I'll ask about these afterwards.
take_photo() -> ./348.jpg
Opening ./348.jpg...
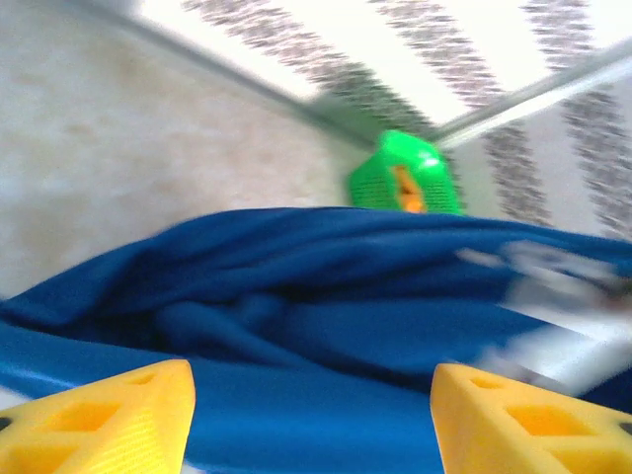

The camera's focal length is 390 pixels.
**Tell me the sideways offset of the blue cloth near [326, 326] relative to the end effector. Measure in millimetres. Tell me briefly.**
7 millimeters right or so.

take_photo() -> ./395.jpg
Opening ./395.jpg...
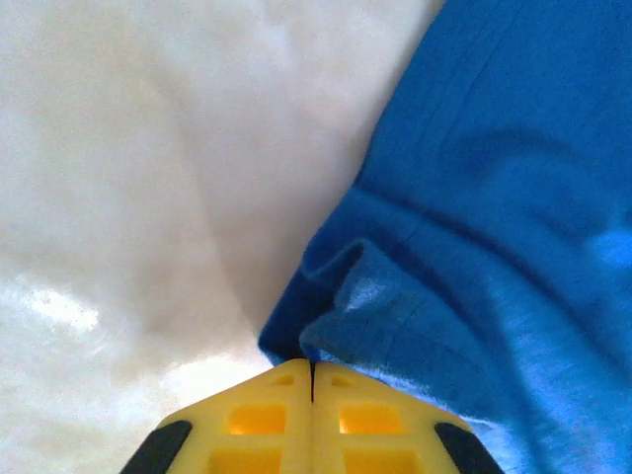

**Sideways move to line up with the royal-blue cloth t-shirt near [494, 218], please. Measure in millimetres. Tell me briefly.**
Roughly 52 millimeters right.

